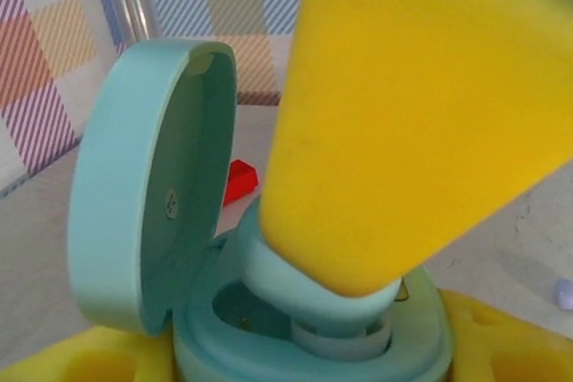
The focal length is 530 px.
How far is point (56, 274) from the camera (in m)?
0.441
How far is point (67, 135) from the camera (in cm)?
69.0
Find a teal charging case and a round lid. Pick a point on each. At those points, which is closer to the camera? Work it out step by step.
Teal charging case: at (179, 169), depth ≈ 8.4 cm
Round lid: at (125, 266), depth ≈ 5.6 cm
Comparison: 5.6 < 8.4
Closer to the camera: round lid
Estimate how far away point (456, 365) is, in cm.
6.4
